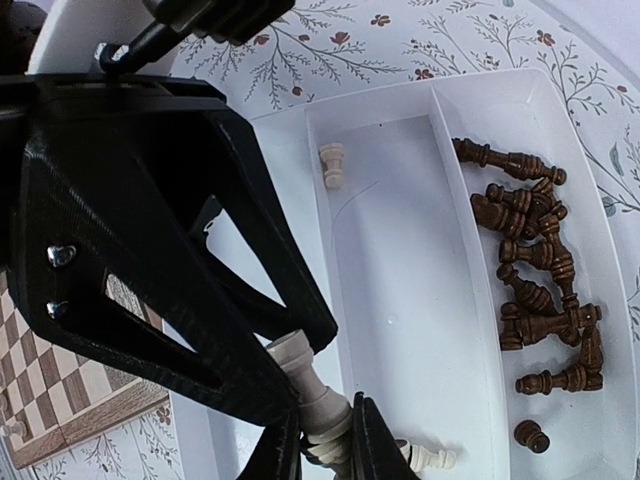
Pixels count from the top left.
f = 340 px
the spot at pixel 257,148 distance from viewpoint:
0.108 m
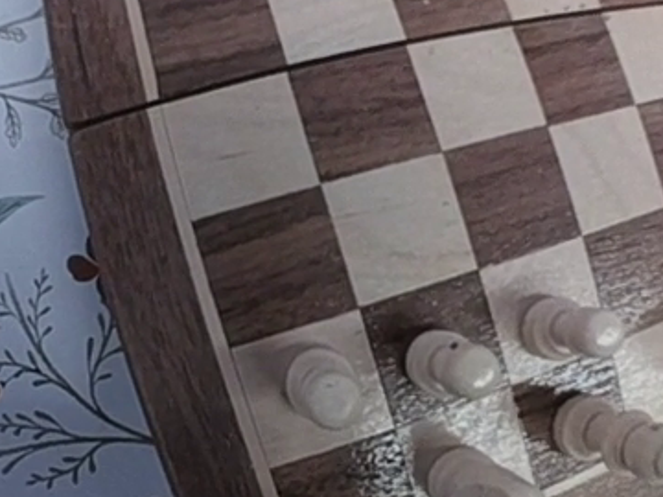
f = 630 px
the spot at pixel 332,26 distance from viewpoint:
0.148 m
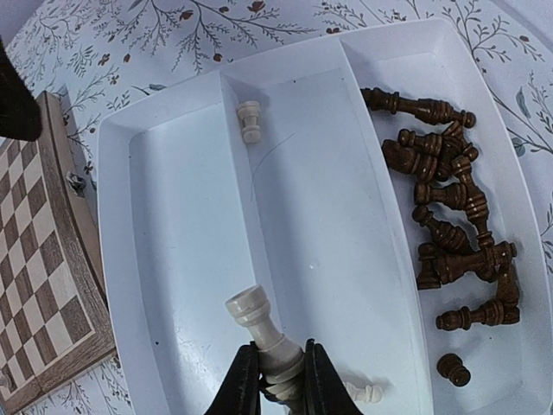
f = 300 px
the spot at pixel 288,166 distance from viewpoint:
0.189 m
